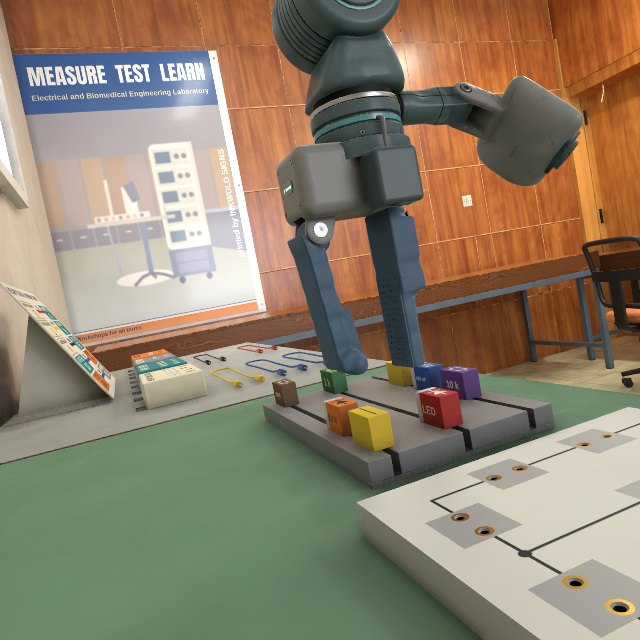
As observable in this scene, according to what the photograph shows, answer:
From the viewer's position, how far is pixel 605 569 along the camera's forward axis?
20.4 centimetres

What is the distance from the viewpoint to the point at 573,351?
177.20 inches

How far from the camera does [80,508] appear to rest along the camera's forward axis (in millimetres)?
451

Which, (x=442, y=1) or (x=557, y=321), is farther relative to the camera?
(x=557, y=321)

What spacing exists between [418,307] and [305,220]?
284.2 centimetres

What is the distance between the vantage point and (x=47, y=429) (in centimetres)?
87.3

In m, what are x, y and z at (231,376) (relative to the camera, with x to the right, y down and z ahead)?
(-0.181, 0.116, 1.093)

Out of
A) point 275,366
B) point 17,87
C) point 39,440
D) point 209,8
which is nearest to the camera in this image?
point 39,440

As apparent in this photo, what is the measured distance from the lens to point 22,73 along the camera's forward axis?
312.4 cm

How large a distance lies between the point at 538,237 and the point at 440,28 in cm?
183.8

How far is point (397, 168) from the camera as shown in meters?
0.338

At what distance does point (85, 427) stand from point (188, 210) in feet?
9.222

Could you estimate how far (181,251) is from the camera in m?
3.435

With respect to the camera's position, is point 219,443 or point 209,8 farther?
point 209,8

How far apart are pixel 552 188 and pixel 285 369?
421.4cm

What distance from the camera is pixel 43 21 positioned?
3.172 metres

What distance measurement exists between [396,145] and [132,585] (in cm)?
31.1

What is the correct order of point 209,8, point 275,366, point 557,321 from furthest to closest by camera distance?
point 557,321 → point 209,8 → point 275,366

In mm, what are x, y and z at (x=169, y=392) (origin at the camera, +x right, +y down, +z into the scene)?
(-250, 120, 886)

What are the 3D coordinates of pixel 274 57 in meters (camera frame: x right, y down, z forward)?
(-0.313, -1.805, 3.674)

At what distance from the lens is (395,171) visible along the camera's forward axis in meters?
0.337

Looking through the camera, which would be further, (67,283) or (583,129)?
(583,129)

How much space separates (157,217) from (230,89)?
3.295ft
